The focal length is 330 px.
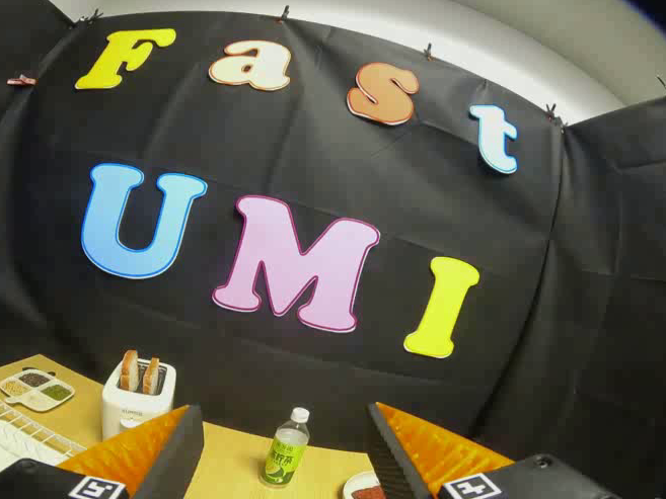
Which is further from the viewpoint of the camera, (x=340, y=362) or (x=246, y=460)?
(x=340, y=362)

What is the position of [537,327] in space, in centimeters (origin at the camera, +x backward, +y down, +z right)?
(-86.6, 25.5, 64.7)

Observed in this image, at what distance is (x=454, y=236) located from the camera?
85.6 centimetres

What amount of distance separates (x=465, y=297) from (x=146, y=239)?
0.837 meters

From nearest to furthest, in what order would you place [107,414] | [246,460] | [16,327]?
[107,414]
[246,460]
[16,327]

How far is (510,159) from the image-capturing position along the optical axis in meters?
0.908

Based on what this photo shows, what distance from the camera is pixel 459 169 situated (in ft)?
2.876

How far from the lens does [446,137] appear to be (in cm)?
87.6

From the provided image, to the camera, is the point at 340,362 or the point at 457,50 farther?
the point at 457,50

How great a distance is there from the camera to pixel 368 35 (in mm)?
863

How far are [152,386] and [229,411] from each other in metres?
0.313

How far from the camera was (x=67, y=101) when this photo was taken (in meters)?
0.685

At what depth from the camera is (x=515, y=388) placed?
832 mm

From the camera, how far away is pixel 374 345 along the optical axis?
2.569ft

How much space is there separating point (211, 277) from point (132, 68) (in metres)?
0.803

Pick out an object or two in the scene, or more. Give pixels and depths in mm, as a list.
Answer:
- divided tray (37, 390): 418 mm
- toaster (138, 403): 392 mm
- wooden table (232, 498): 376 mm
- green-labelled bottle (286, 448): 435 mm

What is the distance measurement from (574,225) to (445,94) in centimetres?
62.1

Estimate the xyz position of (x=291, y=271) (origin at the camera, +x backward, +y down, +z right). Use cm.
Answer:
(-75.5, 5.8, -9.5)
